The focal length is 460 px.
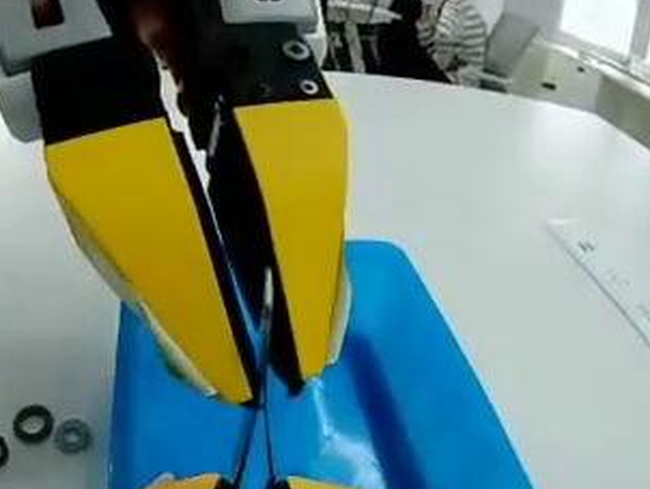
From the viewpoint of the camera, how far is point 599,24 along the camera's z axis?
13.288 ft

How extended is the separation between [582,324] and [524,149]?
33.7 centimetres

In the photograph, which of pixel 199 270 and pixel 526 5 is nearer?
pixel 199 270

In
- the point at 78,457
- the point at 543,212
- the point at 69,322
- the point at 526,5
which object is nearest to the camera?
the point at 78,457

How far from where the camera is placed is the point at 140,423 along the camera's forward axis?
0.164 meters

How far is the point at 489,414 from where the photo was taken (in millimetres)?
136

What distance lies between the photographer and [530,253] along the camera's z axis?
13.08 inches

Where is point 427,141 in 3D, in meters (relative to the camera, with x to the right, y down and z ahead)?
(0.117, -0.116, 0.495)

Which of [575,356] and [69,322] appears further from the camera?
[575,356]

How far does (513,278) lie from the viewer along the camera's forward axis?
0.977 ft

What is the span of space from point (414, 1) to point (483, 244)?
2.059m

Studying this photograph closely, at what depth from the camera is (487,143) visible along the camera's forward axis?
1.744 ft

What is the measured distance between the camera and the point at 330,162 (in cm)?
7.8

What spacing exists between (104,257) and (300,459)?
133 mm

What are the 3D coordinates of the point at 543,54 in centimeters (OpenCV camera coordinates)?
(191.8, -162.3, 335.1)

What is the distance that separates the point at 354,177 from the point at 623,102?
10.107 ft

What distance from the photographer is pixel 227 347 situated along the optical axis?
0.067 metres
